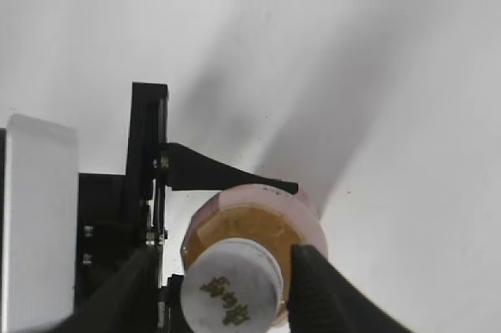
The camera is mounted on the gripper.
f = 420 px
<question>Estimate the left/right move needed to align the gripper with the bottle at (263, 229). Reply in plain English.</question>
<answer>Relative to the jaws, the side-to-side position of the bottle at (263, 229) is 1.6 centimetres right.</answer>
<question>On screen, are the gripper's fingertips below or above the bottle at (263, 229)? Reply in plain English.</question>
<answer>In the picture, the gripper's fingertips are below the bottle at (263, 229).</answer>
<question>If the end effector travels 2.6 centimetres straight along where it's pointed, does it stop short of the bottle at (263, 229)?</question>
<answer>yes</answer>
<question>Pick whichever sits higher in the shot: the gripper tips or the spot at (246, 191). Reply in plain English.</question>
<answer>The spot at (246, 191) is higher in the shot.</answer>
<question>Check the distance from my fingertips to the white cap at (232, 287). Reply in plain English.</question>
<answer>The white cap at (232, 287) is located 0.7 centimetres from the end effector's fingertips.</answer>
